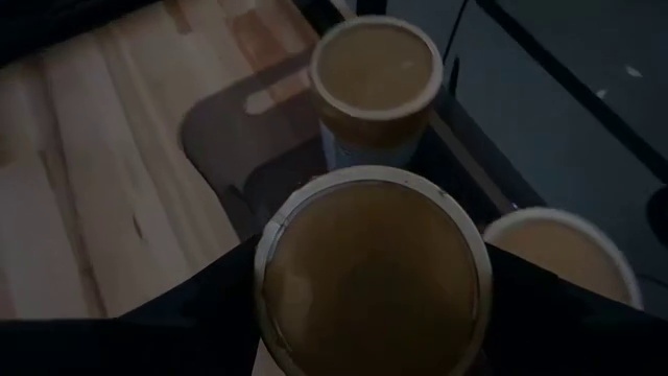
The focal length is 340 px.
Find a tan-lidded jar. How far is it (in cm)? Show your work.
Position in the image: (374, 269)
Endpoints: (255, 271), (491, 271)
Size in the image = 491 - 255 = 236 px
Physical size: about 5.8 cm
Distance from the camera = focal length * physical size / size in the image = 340 * 5.8 / 236 = 8.4 cm
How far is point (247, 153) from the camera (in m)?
0.267
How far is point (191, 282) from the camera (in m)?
0.073
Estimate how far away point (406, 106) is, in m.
0.143
